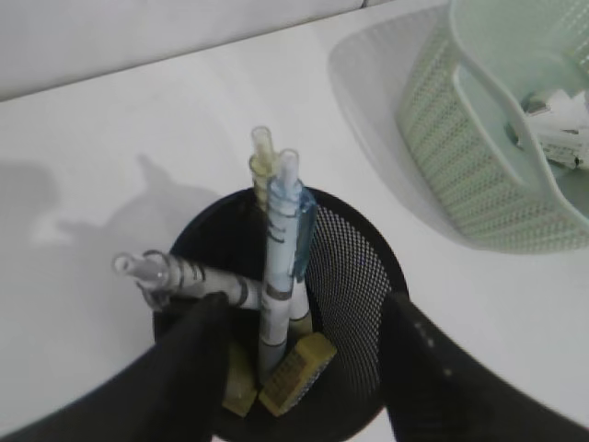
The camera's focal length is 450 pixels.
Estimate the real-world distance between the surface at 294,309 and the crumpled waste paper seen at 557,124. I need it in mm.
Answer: Best guess: 241 mm.
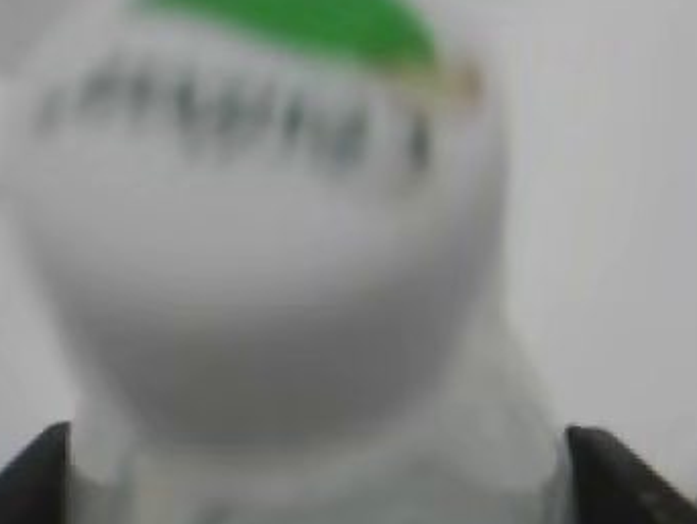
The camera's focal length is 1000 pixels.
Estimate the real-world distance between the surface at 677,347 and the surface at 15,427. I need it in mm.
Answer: Best guess: 149 mm.
